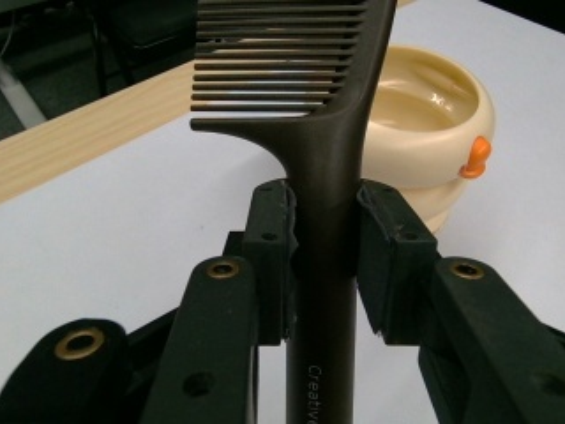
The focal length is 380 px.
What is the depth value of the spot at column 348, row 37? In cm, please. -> Roughly 9.6cm.
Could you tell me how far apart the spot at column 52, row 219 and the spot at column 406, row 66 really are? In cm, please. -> 25.4cm or so.
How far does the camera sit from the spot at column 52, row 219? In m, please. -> I'd say 0.266m.
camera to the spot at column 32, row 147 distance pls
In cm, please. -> It's 34.0cm away.
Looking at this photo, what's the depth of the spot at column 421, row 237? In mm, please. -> I'd say 78mm.
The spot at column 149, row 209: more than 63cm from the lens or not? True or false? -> False
